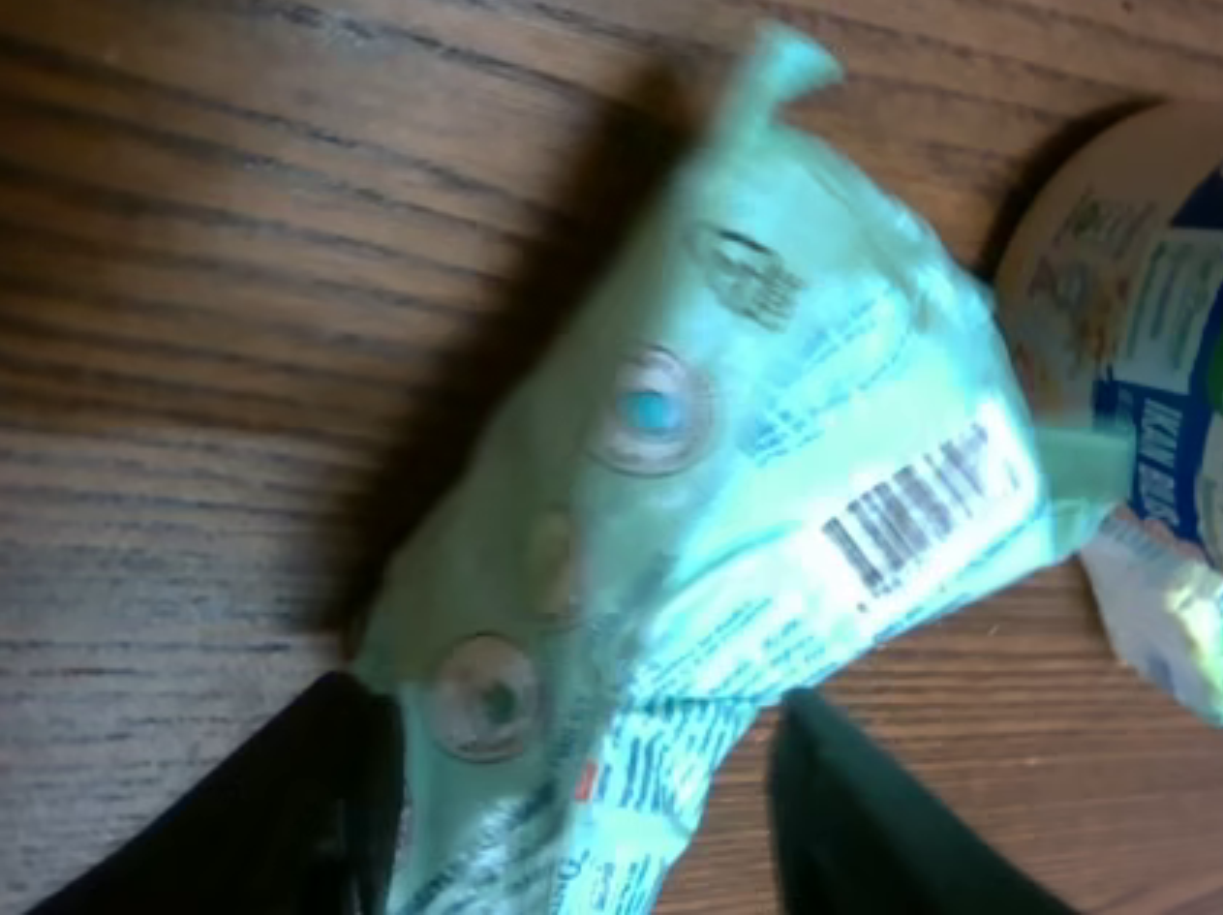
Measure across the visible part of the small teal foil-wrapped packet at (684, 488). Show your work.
Actual size ≈ 7.9 cm
Edges: (407, 724), (952, 262)
Apparent size = √((952 − 407)² + (724 − 262)²) = 714 px
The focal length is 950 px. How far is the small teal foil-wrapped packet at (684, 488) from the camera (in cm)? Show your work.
Distance = focal length × actual size / apparent size = 950 × 7.9 / 714 = 10.5 cm
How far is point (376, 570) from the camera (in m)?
0.129
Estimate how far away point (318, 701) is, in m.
0.085
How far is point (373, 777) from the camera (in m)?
0.087
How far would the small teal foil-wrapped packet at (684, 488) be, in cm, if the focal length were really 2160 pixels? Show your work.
Distance = focal length × actual size / apparent size = 2160 × 7.9 / 714 = 23.9 cm
